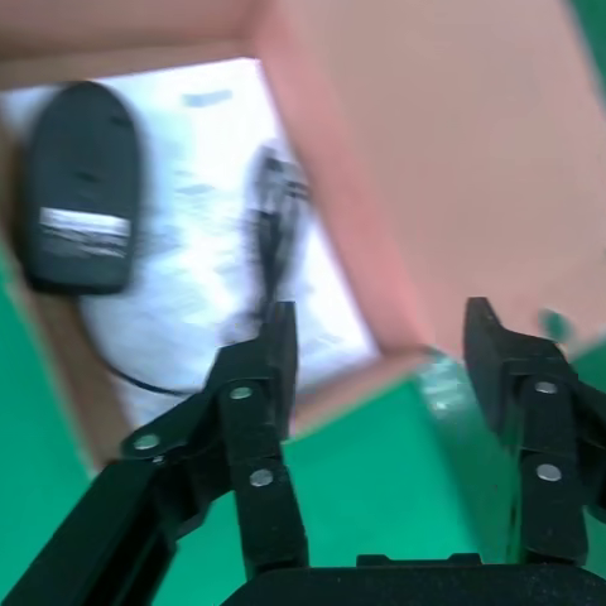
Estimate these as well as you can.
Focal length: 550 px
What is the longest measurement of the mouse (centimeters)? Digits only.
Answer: 11.8
